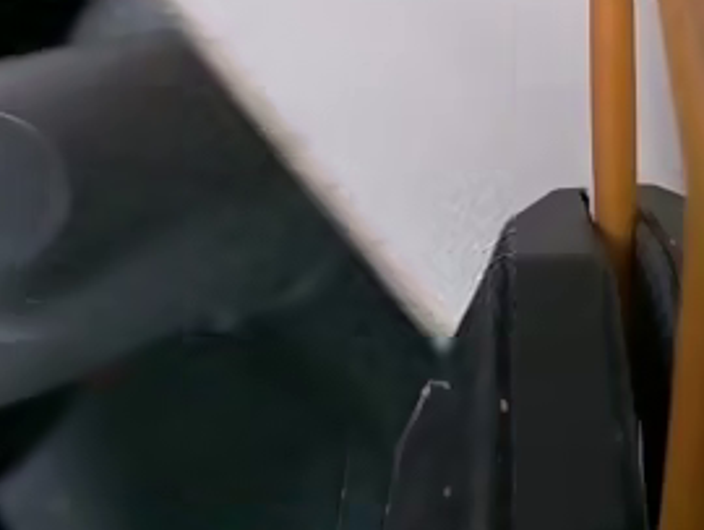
The point at 470,210 lies at roughly 111 mm from the camera.
The camera depth at the point at 517,134 is 108 mm.
When the point at 79,108 and the point at 439,293 are compared by camera distance, the farther is the point at 79,108.
The point at 295,22 appears at a camera distance of 122 mm.
The point at 327,58 appears at a camera distance of 120 mm.
The camera sees the point at 462,126 at a depth of 111 mm.
